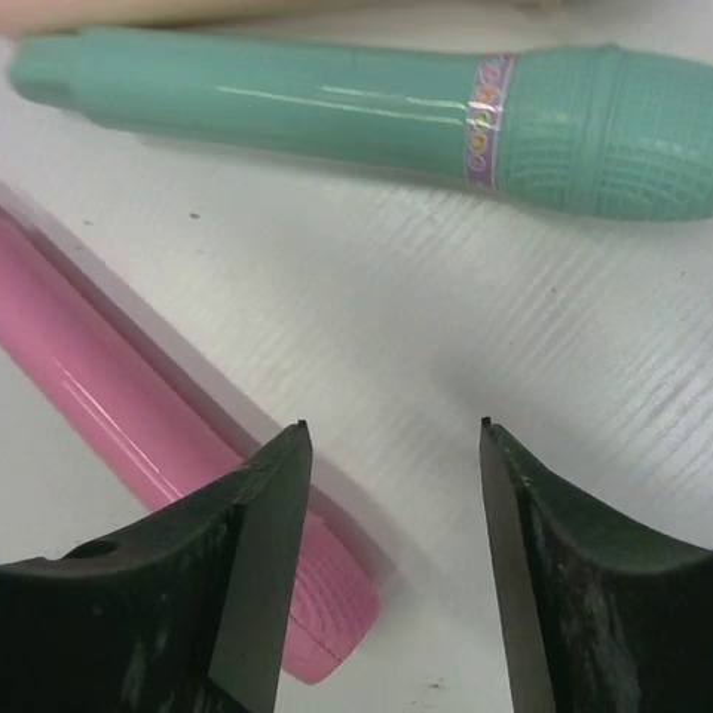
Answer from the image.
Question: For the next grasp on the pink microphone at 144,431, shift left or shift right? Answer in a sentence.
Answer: The lateral correction needed for the pink microphone at 144,431 is to the left.

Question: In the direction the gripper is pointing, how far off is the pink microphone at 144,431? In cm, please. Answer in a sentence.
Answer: Depth-wise, along the approach, the pink microphone at 144,431 lies in front of the fingers by 2.8 cm.

